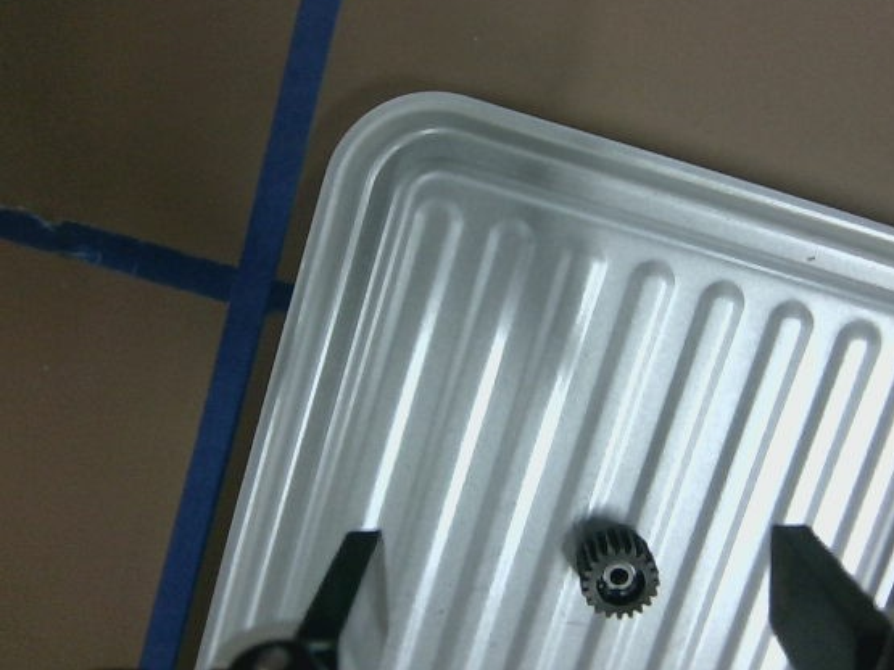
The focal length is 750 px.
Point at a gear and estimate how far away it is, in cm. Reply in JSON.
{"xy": [617, 567], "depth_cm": 20.7}
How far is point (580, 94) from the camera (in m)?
0.20
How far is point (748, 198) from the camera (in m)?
0.20
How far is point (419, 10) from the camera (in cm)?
19.2
